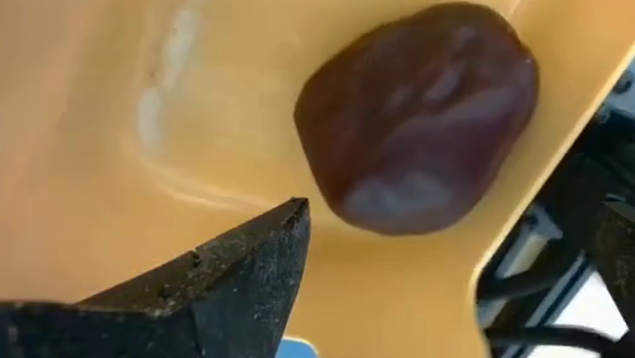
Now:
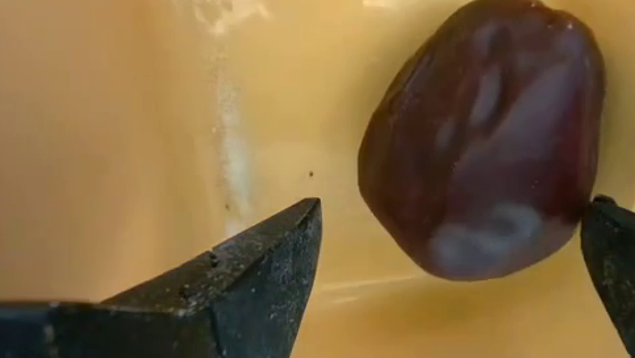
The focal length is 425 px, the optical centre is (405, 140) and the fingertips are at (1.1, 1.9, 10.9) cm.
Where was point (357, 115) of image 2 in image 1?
[319, 47]
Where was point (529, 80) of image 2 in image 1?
[482, 87]
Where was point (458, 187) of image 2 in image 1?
[392, 146]
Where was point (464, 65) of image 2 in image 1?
[437, 50]
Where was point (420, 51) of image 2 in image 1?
[402, 21]
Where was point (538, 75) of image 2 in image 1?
[491, 86]
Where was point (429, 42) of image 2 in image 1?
[413, 17]
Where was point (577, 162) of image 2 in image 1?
[488, 166]
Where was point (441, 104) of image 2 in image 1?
[404, 73]
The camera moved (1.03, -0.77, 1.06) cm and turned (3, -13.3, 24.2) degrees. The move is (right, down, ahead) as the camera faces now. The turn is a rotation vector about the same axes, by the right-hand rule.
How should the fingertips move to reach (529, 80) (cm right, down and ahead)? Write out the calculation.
In image 1: (482, 87)
Lens distortion: small
Corrected for the turn = (482, 87) rotated by (-3, 13.3, -24.2) degrees = (560, 56)
Disparity in x = 560 − 529 = 31 px
Pixels from centre = 560 − 405 = 155 px
Depth = (focal length × move right − pixels from centre × move ahead) / disparity = (425 × 1.03 − 155 × 1.06) / 31 = (437.75 − 164.3) / 31 = 273.45 / 31 = 8.8 cm
Right of the camera = (x − centre x) × depth / focal length = (529 − 405) × 8.8 / 425 = 2.6 cm
Down from the camera = (y − centre y) × depth / focal length = (80 − 140) × 8.8 / 425 = -1.2 cm
From the fingertips = (right, down, depth) − fingertips = (2.6, -1.2, 8.8) − (1.1, 1.9, 10.9) = (1.5, -3.1, -2.1) cm
Between the fingers? no
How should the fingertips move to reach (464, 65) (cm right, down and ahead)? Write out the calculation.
In image 1: (437, 50)
Lens distortion: small
Corrected for the turn = (437, 50) rotated by (-3, 13.3, -24.2) degrees = (499, 44)
Disparity in x = 499 − 464 = 35 px
Pixels from centre = 499 − 405 = 94 px
Depth = (focal length × move right − pixels from centre × move ahead) / disparity = (425 × 1.03 − 94 × 1.06) / 35 = (437.75 − 99.64) / 35 = 338.11 / 35 = 9.7 cm
Right of the camera = (x − centre x) × depth / focal length = (464 − 405) × 9.7 / 425 = 1.3 cm
Down from the camera = (y − centre y) × depth / focal length = (65 − 140) × 9.7 / 425 = -1.7 cm
From the fingertips = (right, down, depth) − fingertips = (1.3, -1.7, 9.7) − (1.1, 1.9, 10.9) = (0.2, -3.6, -1.2) cm
Between the fingers? no
